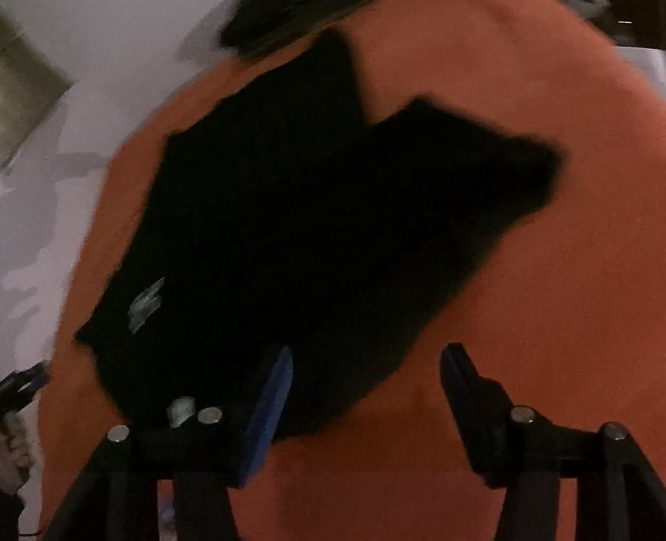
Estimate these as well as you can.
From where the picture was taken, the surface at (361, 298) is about 9.4 in away.
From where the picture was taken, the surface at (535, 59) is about 9.7 in away.
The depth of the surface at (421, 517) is 6.0 in.
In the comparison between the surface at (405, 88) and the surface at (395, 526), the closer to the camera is the surface at (395, 526).
